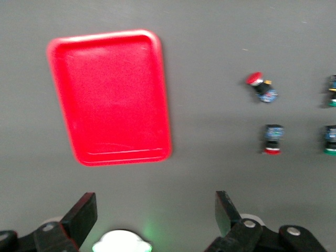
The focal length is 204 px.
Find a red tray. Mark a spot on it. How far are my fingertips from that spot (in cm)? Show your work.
Where the fingertips would meet: pixel (156, 205), depth ≈ 16.4 cm
Red tray: pixel (113, 97), depth ≈ 53.6 cm
Ahead = object depth - fingertip depth = 53.6 - 16.4 = 37.2 cm
Right of the fingertips ≈ -13.9 cm
Down from the fingertips ≈ -14.4 cm
Total distance = √(ahead² + right² + down²) = √(37.2² + (-13.9)² + (-14.4)²) = 42.2 cm
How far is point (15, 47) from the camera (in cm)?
49.9
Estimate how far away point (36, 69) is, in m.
0.515
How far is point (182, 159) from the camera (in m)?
0.589
